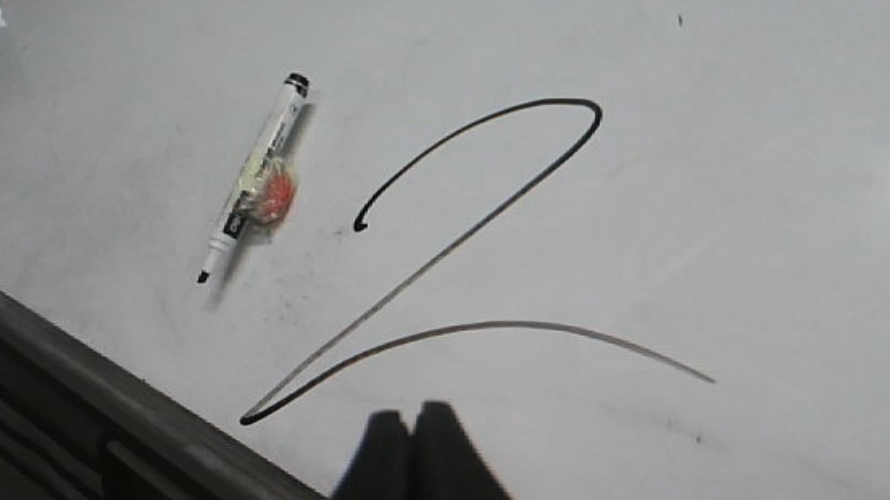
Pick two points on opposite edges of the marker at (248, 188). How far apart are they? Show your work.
Physical size ≈ 13.7 cm
Edge pixels: (202, 282), (303, 77)
Size in the image = √((303 - 202)² + (282 - 77)²) = 229 px
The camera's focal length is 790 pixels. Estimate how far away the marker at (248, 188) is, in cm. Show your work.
Depth = focal length × physical size / size in the image = 790 × 13.7 / 229 = 47.3 cm
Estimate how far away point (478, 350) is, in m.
0.35
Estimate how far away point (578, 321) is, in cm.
33.2
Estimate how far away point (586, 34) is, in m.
0.40
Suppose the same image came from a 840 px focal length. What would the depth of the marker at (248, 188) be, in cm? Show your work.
Depth = focal length × physical size / size in the image = 840 × 13.7 / 229 = 50.3 cm
